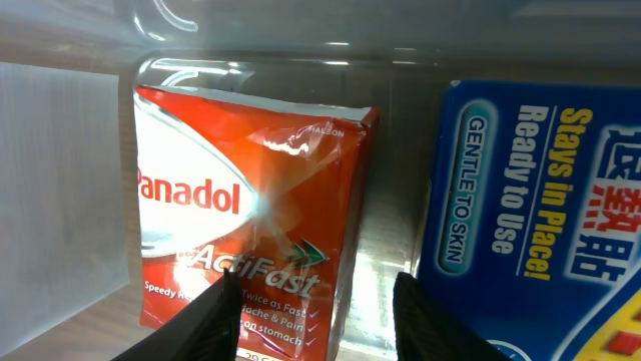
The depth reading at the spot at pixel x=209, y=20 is 12.1 centimetres.
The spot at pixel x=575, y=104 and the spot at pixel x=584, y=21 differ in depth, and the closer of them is the spot at pixel x=575, y=104.
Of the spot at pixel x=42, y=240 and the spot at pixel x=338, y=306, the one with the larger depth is the spot at pixel x=42, y=240.
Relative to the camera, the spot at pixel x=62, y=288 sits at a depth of 12.1 centimetres.
